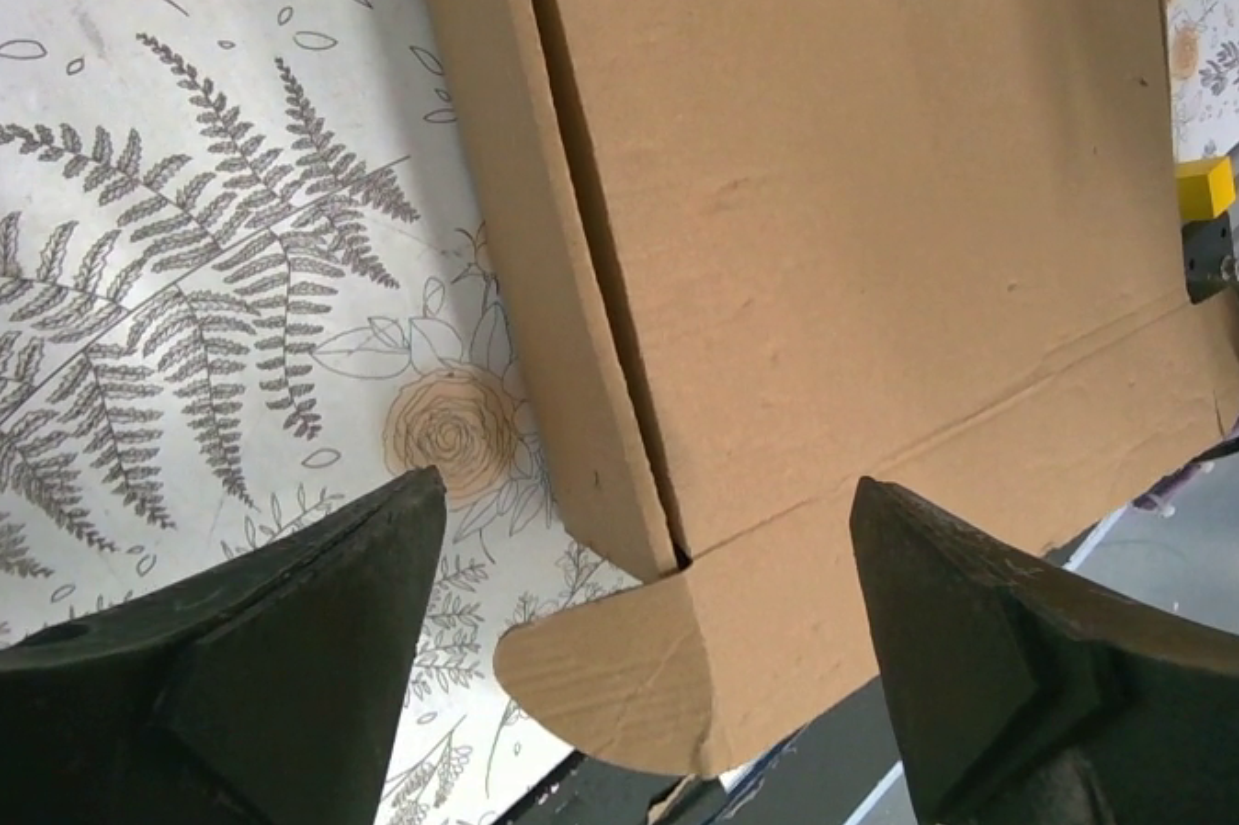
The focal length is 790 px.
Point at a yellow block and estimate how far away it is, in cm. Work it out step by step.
Pixel: (1203, 175)
Edge pixels: (1202, 161), (1211, 219)
Span in the image = sqrt((1211 - 1202)^2 + (219 - 161)^2) = 59 px
Physical span: about 3.1 cm
Depth = focal length * physical span / span in the image = 790 * 3.1 / 59 = 41.5 cm
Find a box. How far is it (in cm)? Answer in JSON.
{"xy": [818, 153], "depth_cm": 20.3}
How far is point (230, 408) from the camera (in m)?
0.194
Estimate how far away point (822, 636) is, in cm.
21.6
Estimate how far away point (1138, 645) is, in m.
0.071
